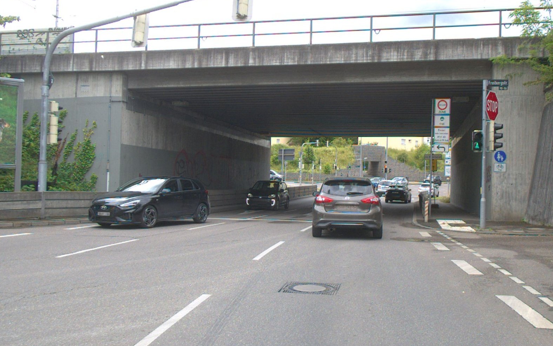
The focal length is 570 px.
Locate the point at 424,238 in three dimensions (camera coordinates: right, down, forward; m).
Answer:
(3.79, 1.60, 14.46)

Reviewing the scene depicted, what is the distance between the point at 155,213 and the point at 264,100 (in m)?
11.3

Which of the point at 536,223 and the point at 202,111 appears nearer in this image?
the point at 536,223

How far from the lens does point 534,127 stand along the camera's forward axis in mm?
19636

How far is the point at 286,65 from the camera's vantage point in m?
21.5

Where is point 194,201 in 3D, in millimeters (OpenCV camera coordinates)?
(-2615, 864, 18155)

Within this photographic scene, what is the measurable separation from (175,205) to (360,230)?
592 cm

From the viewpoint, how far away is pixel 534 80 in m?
19.7

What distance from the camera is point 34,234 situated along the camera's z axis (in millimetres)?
14164

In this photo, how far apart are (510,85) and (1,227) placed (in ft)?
49.6

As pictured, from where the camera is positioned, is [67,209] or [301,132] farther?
[301,132]

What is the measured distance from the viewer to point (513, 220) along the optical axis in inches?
764

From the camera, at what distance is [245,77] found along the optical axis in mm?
22739

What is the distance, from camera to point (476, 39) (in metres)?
19.9

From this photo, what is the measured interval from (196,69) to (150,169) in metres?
5.80

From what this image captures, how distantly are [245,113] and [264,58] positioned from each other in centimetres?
933

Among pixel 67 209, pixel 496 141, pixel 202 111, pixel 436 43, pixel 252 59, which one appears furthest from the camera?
pixel 202 111

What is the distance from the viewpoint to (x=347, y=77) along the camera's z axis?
21758 millimetres

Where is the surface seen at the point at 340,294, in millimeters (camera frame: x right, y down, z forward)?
(826, 1493, 7282)

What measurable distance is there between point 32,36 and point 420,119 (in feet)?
69.8

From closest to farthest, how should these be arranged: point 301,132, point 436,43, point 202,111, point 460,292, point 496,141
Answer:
point 460,292, point 496,141, point 436,43, point 202,111, point 301,132

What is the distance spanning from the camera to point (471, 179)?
91.7 feet

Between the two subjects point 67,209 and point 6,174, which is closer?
point 67,209
